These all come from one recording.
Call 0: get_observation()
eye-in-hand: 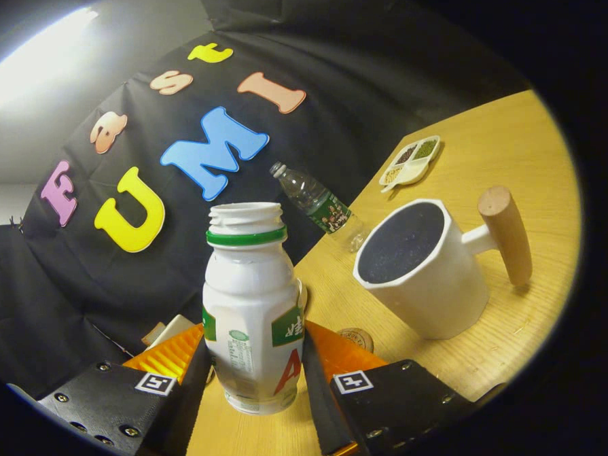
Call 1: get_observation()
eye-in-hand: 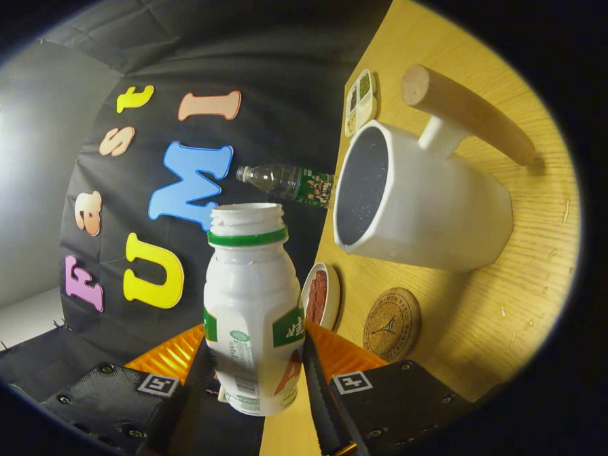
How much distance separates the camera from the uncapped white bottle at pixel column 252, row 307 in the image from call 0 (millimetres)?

Maybe 88 mm.

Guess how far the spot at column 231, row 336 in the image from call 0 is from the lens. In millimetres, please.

The spot at column 231, row 336 in the image from call 0 sits about 89 mm away.

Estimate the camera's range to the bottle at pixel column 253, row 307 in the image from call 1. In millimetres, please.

89 mm or so.

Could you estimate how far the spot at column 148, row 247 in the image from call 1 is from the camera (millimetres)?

Estimated at 661 mm.

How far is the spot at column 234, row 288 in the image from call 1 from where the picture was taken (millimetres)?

It's roughly 89 mm from the lens.

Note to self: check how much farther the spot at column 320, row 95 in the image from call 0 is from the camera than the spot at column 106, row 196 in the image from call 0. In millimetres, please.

About 157 mm.

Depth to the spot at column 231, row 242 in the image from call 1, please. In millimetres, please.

About 90 mm from the camera.

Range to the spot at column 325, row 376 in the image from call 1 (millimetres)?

That's 76 mm.

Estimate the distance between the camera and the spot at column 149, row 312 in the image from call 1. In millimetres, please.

It's about 663 mm away.

